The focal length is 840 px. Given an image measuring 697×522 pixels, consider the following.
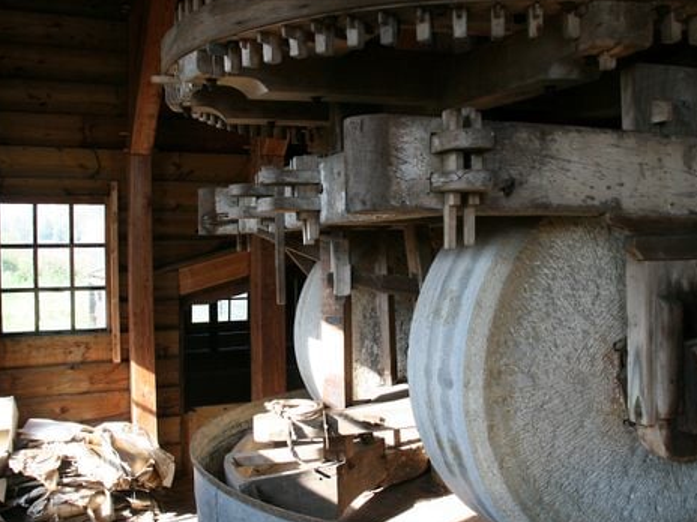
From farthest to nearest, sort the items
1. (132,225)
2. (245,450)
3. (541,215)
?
(132,225)
(245,450)
(541,215)

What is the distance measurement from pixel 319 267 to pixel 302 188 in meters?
1.47

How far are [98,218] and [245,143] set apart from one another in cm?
148

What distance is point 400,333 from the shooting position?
3.77 m

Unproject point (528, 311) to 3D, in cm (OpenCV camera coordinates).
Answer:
(49, 14, 228)

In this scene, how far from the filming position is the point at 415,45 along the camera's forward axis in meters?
3.80

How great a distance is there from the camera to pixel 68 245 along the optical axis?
7.42 metres

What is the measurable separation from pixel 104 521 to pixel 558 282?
480cm

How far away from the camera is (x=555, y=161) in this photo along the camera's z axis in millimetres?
2089

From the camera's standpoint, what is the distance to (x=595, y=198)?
2.13 metres

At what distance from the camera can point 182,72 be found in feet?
9.09

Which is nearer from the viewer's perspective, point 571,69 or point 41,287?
point 571,69

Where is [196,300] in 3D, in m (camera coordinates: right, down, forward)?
(-1.41, 0.37, 7.73)

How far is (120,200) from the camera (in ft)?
24.2

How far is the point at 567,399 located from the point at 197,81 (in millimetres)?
1573

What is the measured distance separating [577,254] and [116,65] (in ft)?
18.9

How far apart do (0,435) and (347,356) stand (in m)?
4.00

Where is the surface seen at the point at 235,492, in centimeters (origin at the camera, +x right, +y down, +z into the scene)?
(-36, 73, 264)

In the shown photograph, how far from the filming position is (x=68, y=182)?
7234mm

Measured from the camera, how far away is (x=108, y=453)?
21.4 feet

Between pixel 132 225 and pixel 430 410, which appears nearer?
pixel 430 410

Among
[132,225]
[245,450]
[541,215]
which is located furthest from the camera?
[132,225]

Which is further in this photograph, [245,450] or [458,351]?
[245,450]
